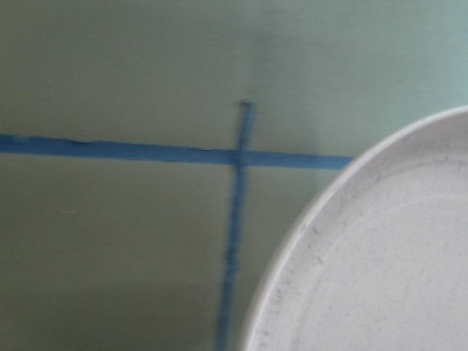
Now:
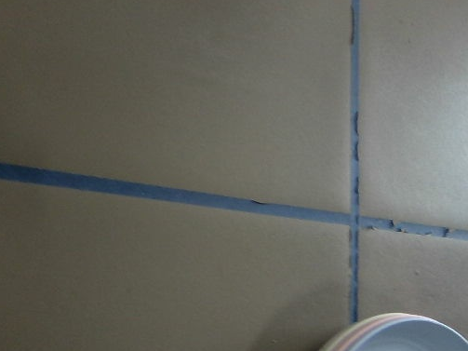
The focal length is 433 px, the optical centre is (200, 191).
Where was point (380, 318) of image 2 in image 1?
out of view
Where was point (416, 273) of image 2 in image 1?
out of view
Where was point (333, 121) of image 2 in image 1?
out of view
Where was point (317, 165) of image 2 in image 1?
out of view
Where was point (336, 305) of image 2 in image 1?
out of view
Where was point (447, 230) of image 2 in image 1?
out of view
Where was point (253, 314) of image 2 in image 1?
out of view
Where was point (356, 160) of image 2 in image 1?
out of view
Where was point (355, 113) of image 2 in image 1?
out of view
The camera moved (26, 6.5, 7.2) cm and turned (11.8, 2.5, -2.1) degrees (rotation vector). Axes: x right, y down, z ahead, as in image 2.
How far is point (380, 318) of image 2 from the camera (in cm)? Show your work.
Match in image 1: out of view, so can't triangulate
Depth ≈ 33.3 cm
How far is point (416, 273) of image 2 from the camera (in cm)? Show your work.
Match in image 1: out of view, so can't triangulate
Depth ≈ 41.0 cm
